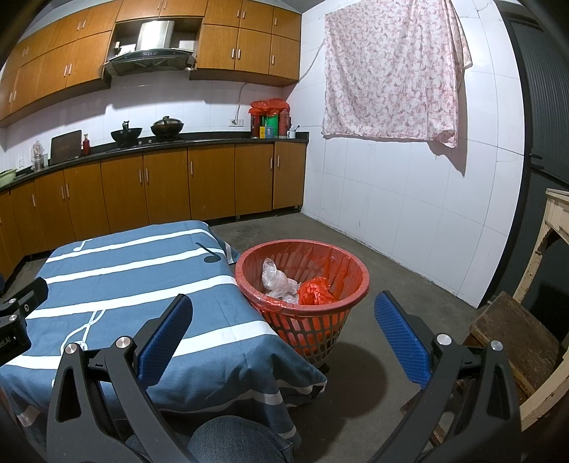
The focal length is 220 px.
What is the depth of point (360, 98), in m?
1.43
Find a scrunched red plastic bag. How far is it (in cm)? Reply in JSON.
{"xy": [315, 290], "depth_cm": 44.0}
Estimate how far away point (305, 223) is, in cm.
213.0
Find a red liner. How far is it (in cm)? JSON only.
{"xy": [331, 264], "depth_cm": 56.5}
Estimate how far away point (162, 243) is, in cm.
52.7
